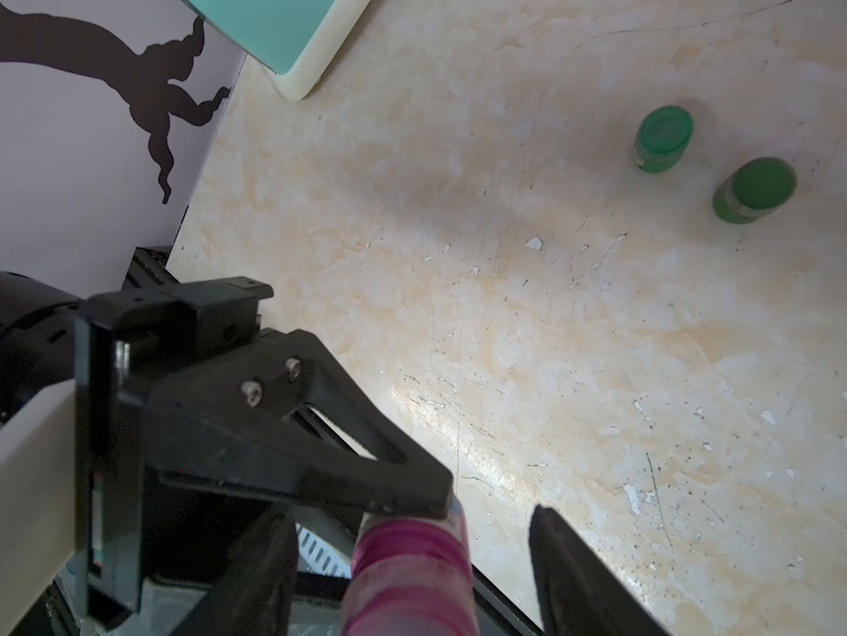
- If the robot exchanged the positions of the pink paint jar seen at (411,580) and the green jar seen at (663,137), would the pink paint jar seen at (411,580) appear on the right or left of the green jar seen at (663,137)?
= right
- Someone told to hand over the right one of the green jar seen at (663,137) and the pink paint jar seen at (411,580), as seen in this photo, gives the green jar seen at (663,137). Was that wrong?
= no
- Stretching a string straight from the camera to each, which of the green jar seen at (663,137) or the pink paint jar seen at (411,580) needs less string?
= the pink paint jar
